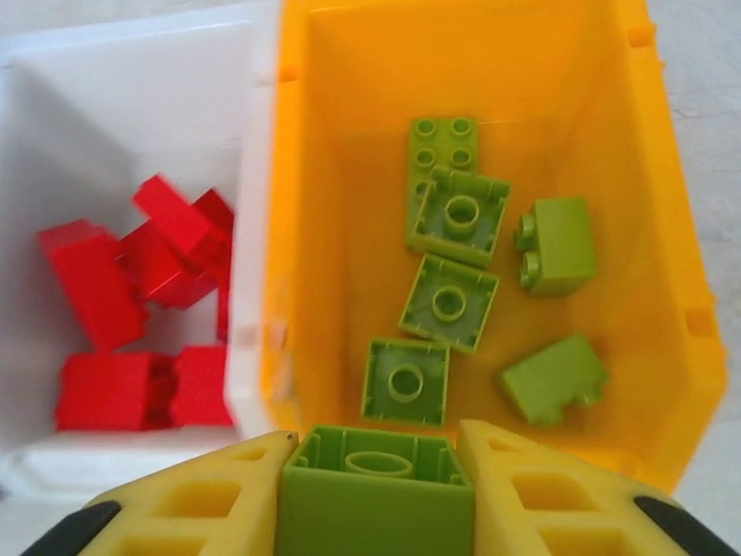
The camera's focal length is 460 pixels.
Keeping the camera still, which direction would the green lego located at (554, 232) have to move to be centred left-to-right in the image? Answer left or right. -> left
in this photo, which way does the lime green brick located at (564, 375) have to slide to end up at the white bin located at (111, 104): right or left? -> left
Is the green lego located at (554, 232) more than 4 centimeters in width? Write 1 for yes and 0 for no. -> 0
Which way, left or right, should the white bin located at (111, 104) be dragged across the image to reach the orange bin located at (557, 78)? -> right
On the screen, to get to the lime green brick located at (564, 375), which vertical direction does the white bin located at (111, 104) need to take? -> down
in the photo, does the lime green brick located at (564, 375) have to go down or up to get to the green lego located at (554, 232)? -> up
